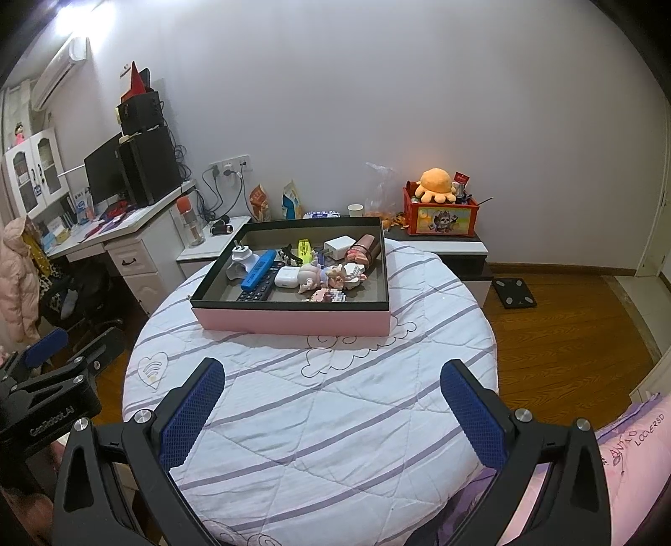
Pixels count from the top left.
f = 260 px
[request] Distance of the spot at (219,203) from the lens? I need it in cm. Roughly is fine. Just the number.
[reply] 132
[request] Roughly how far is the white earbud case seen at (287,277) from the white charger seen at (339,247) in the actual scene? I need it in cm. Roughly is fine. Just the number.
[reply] 11
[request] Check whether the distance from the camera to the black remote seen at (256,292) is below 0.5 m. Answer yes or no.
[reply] Yes.
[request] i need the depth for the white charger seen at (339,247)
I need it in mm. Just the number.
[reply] 447
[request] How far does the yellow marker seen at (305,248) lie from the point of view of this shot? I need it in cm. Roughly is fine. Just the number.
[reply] 48
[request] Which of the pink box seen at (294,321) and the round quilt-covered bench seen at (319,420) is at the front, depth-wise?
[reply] round quilt-covered bench
